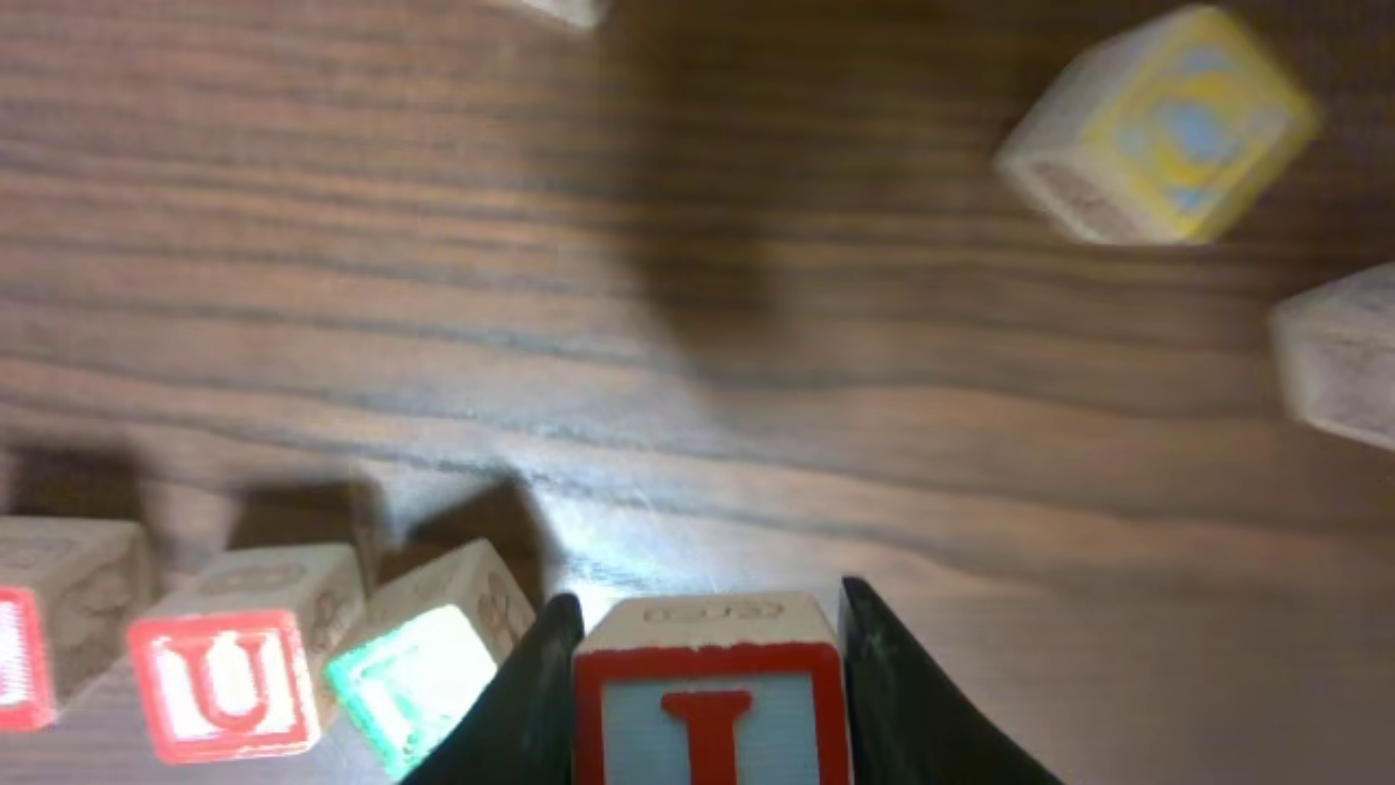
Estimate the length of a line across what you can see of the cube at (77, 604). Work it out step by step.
Physical size ≈ 3.6 cm
Endpoints: (77, 520), (77, 694)
Apparent size = 694 - 520 = 174 px
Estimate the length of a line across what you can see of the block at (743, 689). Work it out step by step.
Physical size ≈ 2.8 cm
Endpoints: (576, 689), (842, 689)
Apparent size = 842 - 576 = 266 px
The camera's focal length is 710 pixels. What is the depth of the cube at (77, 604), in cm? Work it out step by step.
Depth = focal length × physical size / apparent size = 710 × 3.6 / 174 = 14.7 cm
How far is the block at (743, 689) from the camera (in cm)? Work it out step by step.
Depth = focal length × physical size / apparent size = 710 × 2.8 / 266 = 7.5 cm
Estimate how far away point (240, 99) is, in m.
0.139
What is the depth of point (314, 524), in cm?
15.9
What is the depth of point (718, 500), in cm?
16.3
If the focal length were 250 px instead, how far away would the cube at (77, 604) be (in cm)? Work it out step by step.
Depth = focal length × physical size / apparent size = 250 × 3.6 / 174 = 5.2 cm
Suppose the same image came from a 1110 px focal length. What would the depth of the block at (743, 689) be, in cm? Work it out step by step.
Depth = focal length × physical size / apparent size = 1110 × 2.8 / 266 = 11.7 cm
